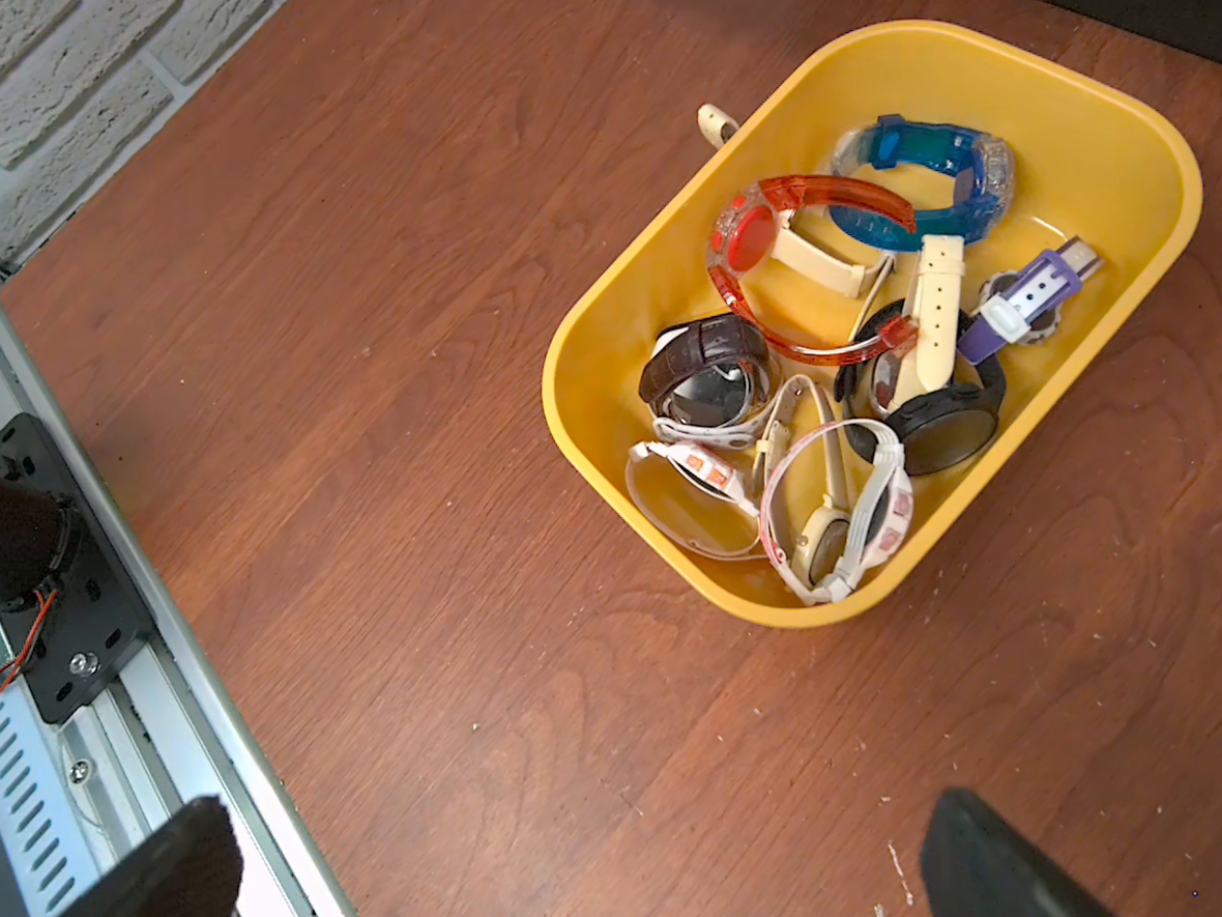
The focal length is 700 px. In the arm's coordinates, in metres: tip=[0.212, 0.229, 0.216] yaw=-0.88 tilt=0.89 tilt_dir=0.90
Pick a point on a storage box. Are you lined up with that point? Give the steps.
Storage box: at (1105, 162)
Spot straight below the gripper: (720, 790)
Error right in the image ≈ 0.175 m
Error up in the image ≈ 0.223 m
Image right, in the arm's axes = (cos(yaw), sin(yaw)) = (cos(-0.88), sin(-0.88)) = (0.637, -0.771)
Image up, in the arm's axes = (-sin(yaw), cos(yaw)) = (0.771, 0.637)
Move = error right * image right + error up * image up = 0.175 * (0.637, -0.771) + 0.223 * (0.771, 0.637) = (0.283, 0.007) m
Target = tip + move = (0.212, 0.229) + (0.283, 0.007) = (0.495, 0.236) m
Length of the move = sqrt(0.283^2 + 0.007^2) = 0.283 m
Lined up (within 0.02 m)? 0.283 >= 0.02, so no
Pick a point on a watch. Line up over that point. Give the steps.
Watch: at (966, 153)
Spot straight below the gripper: (720, 790)
Error right in the image ≈ 0.130 m
Error up in the image ≈ 0.250 m
Image right, in the arm's axes = (cos(yaw), sin(yaw)) = (cos(-0.88), sin(-0.88)) = (0.637, -0.771)
Image up, in the arm's axes = (-sin(yaw), cos(yaw)) = (0.771, 0.637)
Move = error right * image right + error up * image up = 0.130 * (0.637, -0.771) + 0.250 * (0.771, 0.637) = (0.276, 0.059) m
Target = tip + move = (0.212, 0.229) + (0.276, 0.059) = (0.488, 0.288) m
Length of the move = sqrt(0.276^2 + 0.059^2) = 0.282 m
Lined up to begin with (within 0.02 m)? 0.282 >= 0.02, so no
